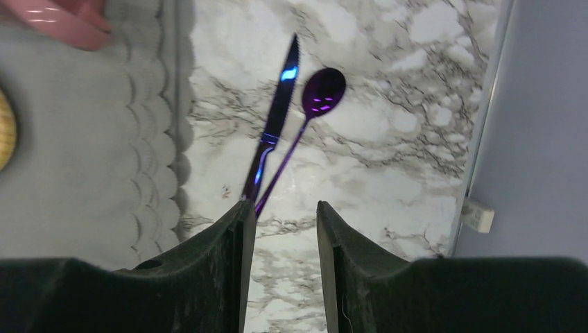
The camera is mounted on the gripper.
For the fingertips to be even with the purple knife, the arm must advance 0.184 m.
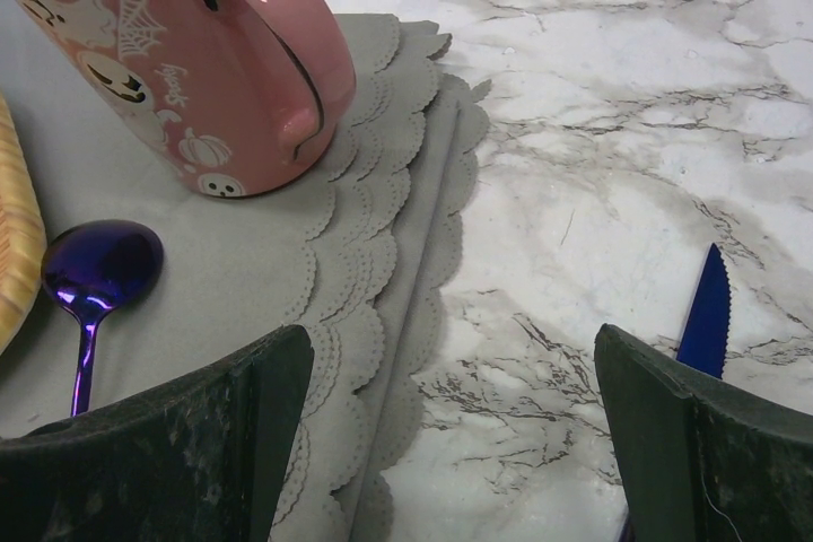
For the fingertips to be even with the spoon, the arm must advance 0.052 m.
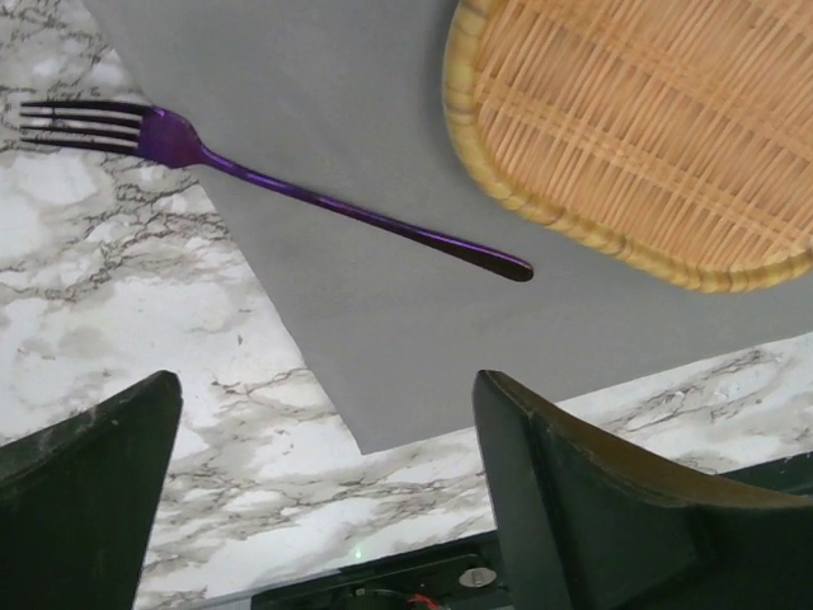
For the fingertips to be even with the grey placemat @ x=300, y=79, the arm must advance 0.117 m.
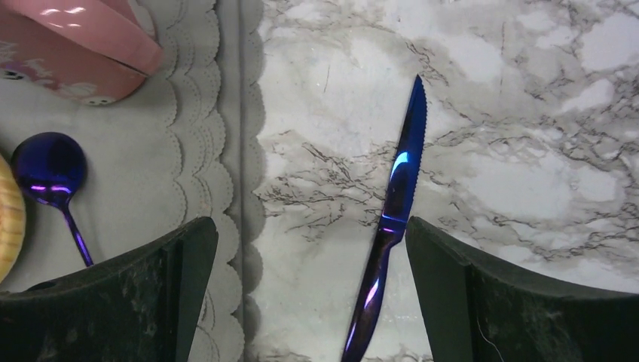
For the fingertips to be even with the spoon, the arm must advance 0.070 m.
